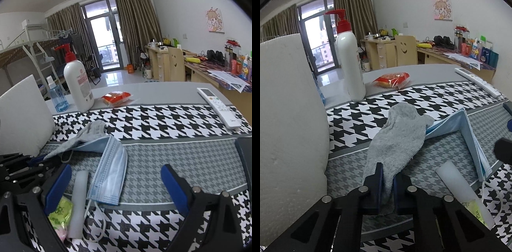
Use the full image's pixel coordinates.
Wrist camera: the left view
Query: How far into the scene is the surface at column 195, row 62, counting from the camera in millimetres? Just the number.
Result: 714
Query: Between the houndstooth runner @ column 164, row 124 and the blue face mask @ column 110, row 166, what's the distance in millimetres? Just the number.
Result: 150
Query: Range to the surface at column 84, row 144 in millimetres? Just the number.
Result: 188
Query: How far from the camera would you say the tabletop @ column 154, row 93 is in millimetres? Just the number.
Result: 358
